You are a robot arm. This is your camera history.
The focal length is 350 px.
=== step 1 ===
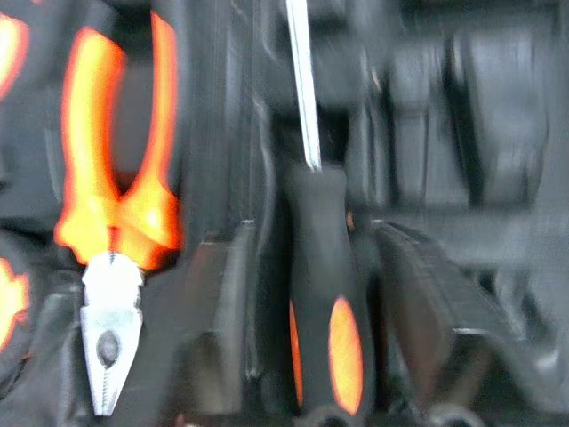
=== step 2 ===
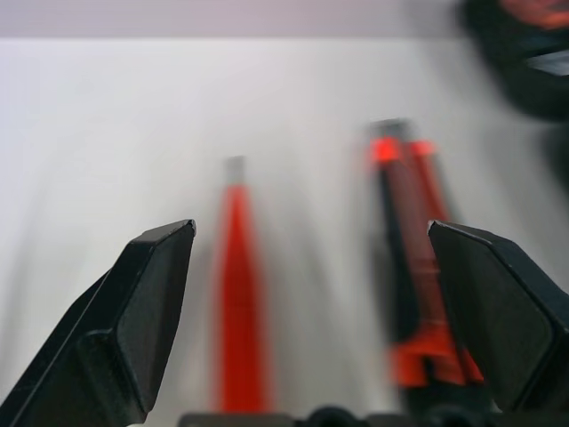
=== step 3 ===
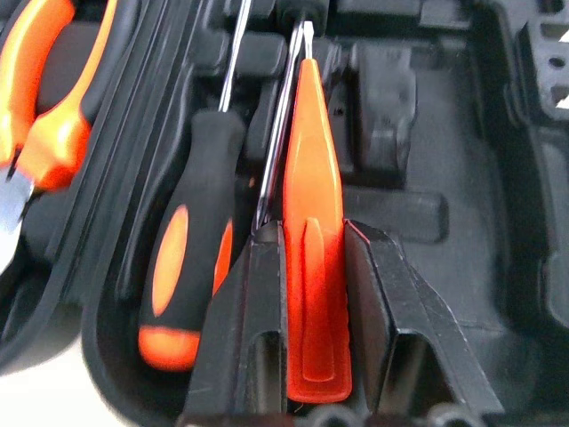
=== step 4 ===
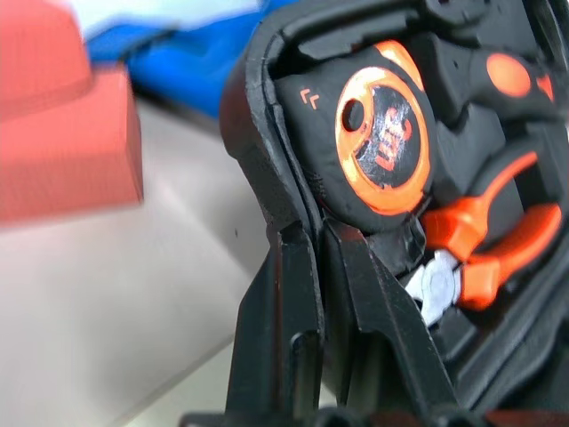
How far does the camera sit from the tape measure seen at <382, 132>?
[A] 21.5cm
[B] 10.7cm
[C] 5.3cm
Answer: [B] 10.7cm
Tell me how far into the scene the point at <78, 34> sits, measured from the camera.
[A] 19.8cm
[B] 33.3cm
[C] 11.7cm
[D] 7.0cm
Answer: [A] 19.8cm
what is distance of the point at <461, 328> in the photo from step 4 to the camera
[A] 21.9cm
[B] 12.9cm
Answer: [B] 12.9cm
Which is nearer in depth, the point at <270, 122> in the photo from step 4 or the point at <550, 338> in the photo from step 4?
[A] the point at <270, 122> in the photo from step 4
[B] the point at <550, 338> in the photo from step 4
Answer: [A] the point at <270, 122> in the photo from step 4
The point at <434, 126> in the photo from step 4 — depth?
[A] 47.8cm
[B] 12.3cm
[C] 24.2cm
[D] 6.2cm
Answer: [B] 12.3cm
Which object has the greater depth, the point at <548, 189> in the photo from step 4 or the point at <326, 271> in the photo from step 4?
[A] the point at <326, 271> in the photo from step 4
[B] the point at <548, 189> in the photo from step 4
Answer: [B] the point at <548, 189> in the photo from step 4
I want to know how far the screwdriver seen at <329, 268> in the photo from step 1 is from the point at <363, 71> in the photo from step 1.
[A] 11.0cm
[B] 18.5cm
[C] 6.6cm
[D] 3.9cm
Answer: [C] 6.6cm
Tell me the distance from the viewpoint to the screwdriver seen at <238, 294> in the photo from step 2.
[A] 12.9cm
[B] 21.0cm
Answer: [A] 12.9cm
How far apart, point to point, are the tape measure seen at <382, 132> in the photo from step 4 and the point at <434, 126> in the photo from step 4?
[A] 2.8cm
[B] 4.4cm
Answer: [A] 2.8cm
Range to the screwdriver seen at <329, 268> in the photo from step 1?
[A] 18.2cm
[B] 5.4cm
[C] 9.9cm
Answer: [C] 9.9cm
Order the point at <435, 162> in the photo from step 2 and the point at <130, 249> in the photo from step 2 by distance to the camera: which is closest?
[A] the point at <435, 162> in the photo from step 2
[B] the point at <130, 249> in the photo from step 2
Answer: [B] the point at <130, 249> in the photo from step 2
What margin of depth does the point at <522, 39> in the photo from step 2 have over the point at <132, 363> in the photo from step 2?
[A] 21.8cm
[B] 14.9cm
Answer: [B] 14.9cm
